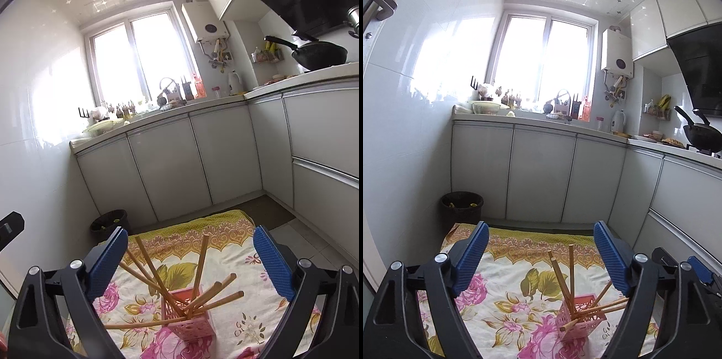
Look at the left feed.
> checking depth order, the pink perforated holder near (192, 322) or the floral cloth near (236, 265) nearer the camera?
(A) the floral cloth
(B) the pink perforated holder
B
> How much distance separates the camera from pixel (142, 283)?
(A) 5.9 inches
(B) 16.0 inches
(C) 3.6 inches
(D) 9.7 inches
B
> Is distance camera to pixel (120, 159) smaller than 60 inches?
(A) No
(B) Yes
B
> Which sits in front relative to the camera, pixel (204, 82) or pixel (150, 189)?
(A) pixel (150, 189)
(B) pixel (204, 82)
A
> Tell me the distance between the camera and pixel (62, 156).
(A) 33.7 inches
(B) 72.1 inches
(C) 105.5 inches
(D) 49.3 inches
A
> What depth would a depth sensor at the camera report for pixel (231, 111)?
(A) 39.5 inches
(B) 22.9 inches
A
